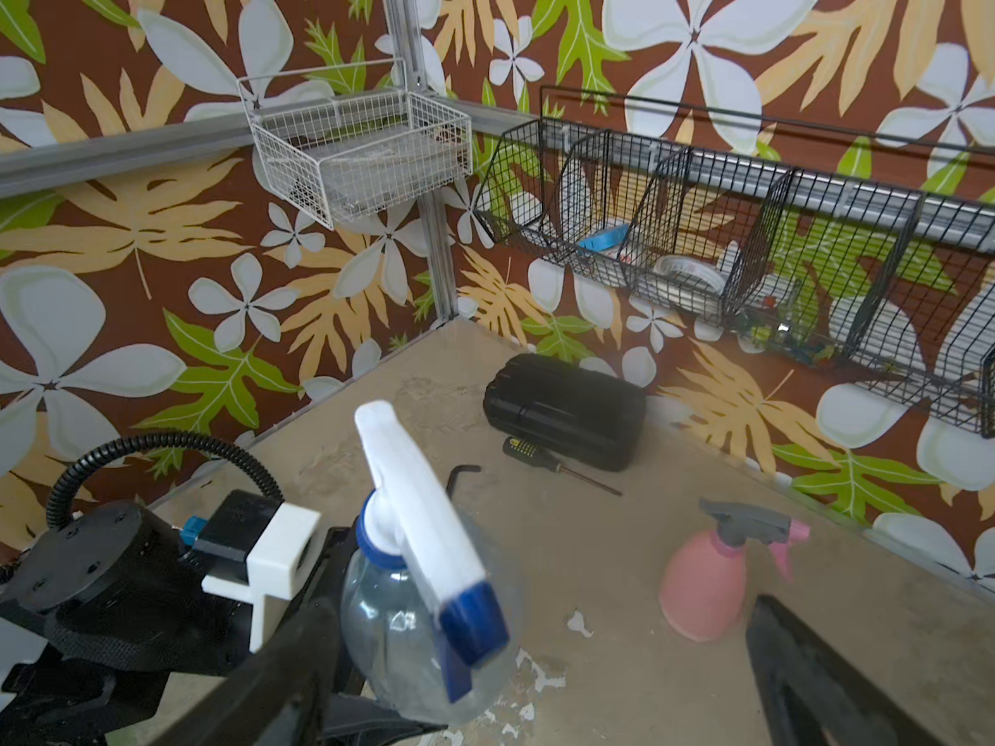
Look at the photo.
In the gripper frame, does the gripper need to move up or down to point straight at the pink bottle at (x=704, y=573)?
Down.
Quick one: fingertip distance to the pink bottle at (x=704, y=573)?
Approx. 403 mm.
